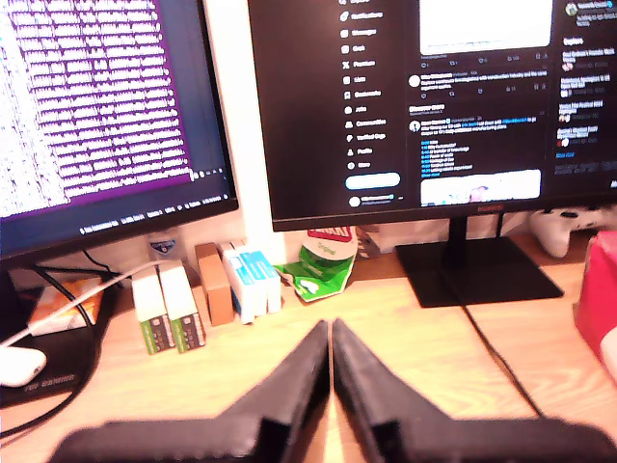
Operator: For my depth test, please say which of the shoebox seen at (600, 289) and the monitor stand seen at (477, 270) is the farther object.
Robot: The monitor stand
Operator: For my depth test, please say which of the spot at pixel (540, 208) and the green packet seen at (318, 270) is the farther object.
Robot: The green packet seen at (318, 270)
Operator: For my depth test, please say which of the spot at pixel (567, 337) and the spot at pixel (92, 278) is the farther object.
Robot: The spot at pixel (92, 278)
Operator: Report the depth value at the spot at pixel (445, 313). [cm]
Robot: 55.6 cm
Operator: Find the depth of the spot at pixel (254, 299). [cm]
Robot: 56.5 cm
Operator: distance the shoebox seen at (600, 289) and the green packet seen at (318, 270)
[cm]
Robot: 35.6 cm
